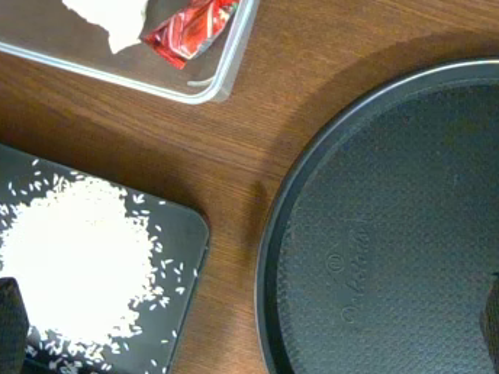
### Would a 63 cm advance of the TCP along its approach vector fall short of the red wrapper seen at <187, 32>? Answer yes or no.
no

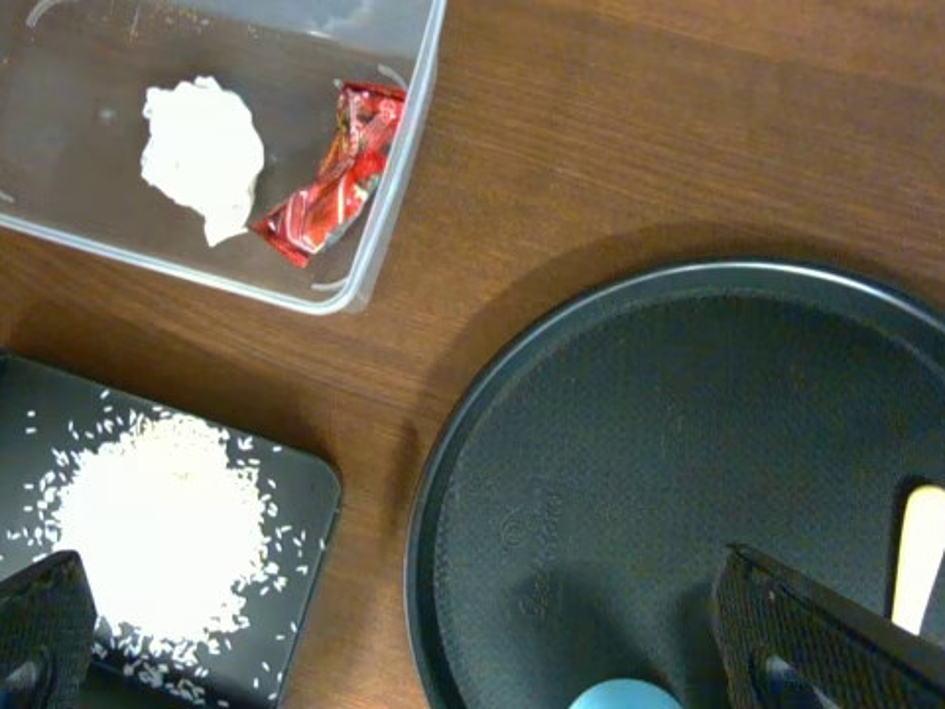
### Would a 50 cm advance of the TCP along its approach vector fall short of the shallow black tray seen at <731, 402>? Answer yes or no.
no

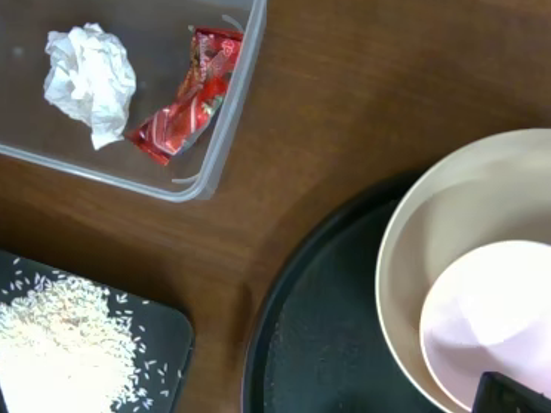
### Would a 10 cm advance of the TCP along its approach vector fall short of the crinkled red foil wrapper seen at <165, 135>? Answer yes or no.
yes

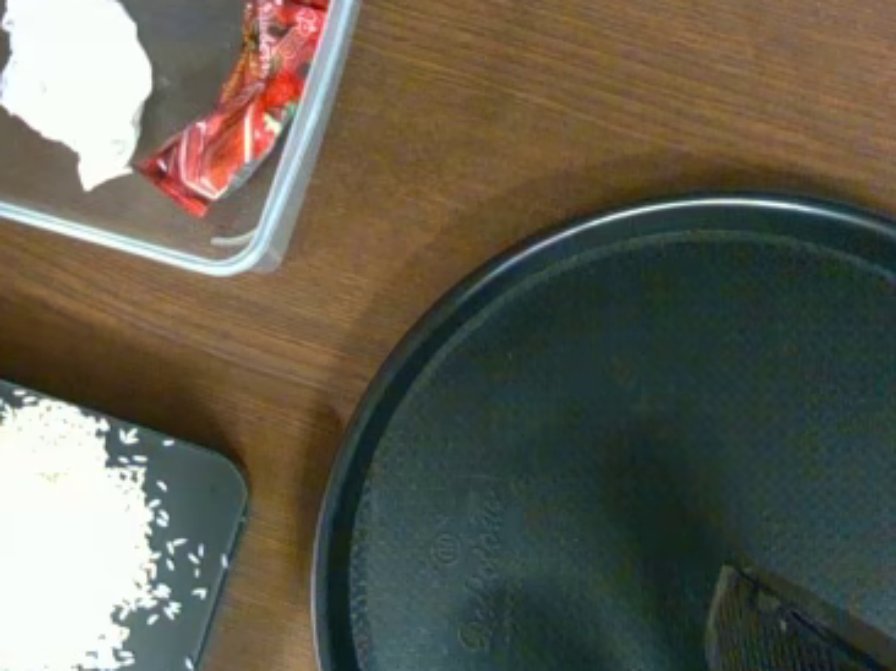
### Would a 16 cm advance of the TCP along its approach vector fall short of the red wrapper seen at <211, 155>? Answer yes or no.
yes

